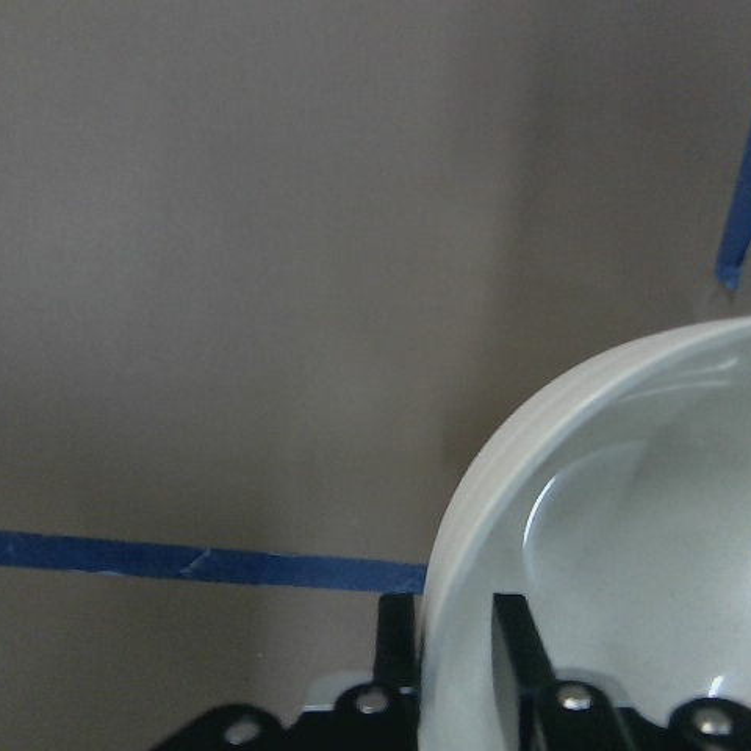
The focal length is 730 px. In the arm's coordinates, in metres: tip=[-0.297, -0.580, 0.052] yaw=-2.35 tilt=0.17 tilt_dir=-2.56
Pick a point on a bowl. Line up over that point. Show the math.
Bowl: at (676, 518)
Spot straight below the gripper: (411, 551)
Error right in the image ≈ 0.071 m
Error up in the image ≈ 0.011 m
Image right, in the arm's axes = (cos(yaw), sin(yaw)) = (cos(-2.35), sin(-2.35)) = (-0.703, -0.711)
Image up, in the arm's axes = (-sin(yaw), cos(yaw)) = (0.711, -0.703)
Move = error right * image right + error up * image up = 0.071 * (-0.703, -0.711) + 0.011 * (0.711, -0.703) = (-0.042, -0.058) m
Goal = tip + move = (-0.297, -0.580) + (-0.042, -0.058) = (-0.339, -0.638) m
Distance to move = sqrt((-0.042)^2 + (-0.058)^2) = 0.072 m
Lined up to begin with (within 0.02 m)? 0.072 >= 0.02, so no
